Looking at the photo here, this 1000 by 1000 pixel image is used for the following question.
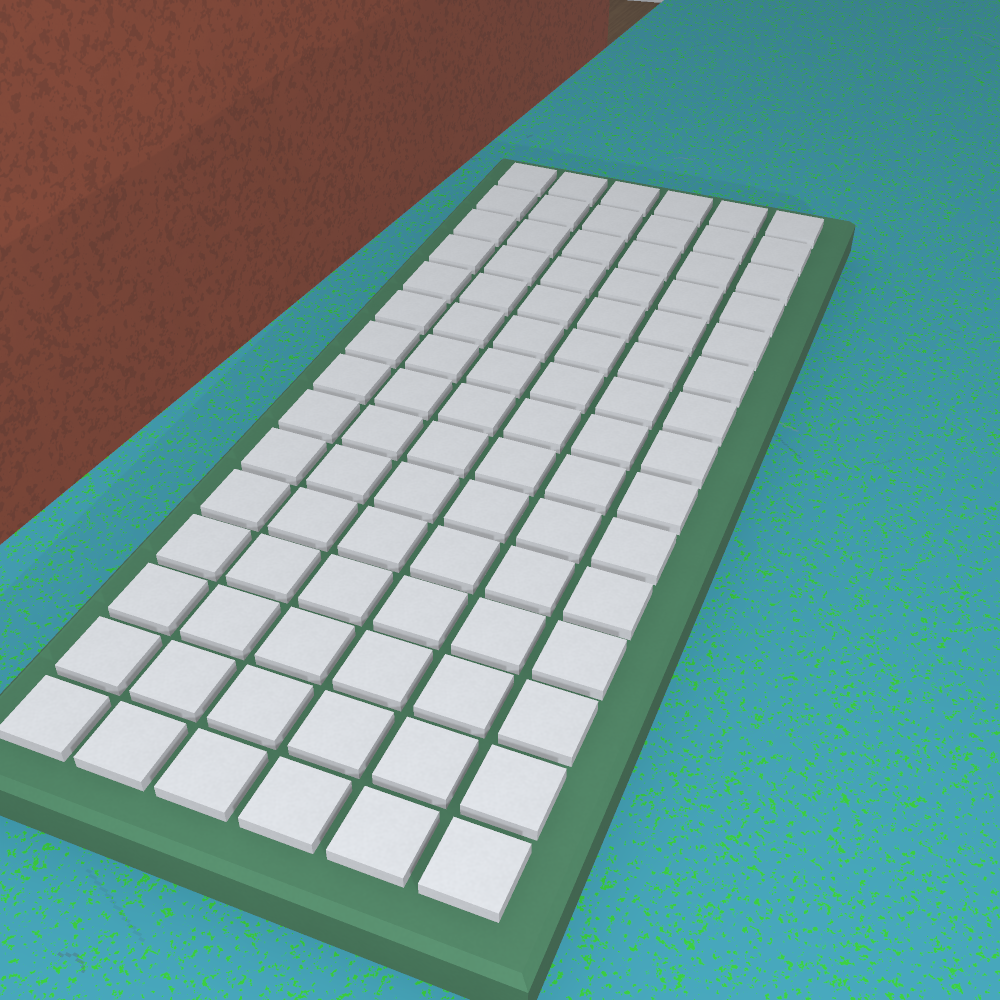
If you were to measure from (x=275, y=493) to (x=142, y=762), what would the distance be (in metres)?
0.085

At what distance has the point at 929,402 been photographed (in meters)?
0.380

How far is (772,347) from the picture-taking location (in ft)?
1.238

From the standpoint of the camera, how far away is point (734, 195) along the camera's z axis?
481mm

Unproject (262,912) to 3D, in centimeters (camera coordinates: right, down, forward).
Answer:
(-4.5, 7.8, 24.6)

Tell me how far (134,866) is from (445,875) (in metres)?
0.065

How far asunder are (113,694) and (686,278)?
219 mm

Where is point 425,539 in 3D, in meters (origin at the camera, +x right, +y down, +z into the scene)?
(-0.018, 0.010, 0.313)

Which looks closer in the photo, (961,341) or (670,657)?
(670,657)

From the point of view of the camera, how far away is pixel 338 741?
0.859 feet

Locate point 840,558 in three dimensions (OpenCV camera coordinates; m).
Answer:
(0.086, 0.015, 0.329)

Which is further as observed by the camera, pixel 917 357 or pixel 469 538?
pixel 917 357

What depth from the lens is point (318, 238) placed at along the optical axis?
37.13 inches

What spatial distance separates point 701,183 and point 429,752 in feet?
0.981

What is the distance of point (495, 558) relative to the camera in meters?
0.308

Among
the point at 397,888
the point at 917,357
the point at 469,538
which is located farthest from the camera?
the point at 917,357

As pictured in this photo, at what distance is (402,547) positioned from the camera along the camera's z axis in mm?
307

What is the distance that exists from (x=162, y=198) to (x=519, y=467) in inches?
20.52

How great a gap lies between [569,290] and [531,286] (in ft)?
0.042

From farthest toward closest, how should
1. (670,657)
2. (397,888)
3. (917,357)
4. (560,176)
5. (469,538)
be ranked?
(560,176) > (917,357) > (469,538) > (670,657) > (397,888)

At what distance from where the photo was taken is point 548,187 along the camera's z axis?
17.92 inches

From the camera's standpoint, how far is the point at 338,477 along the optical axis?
327 mm
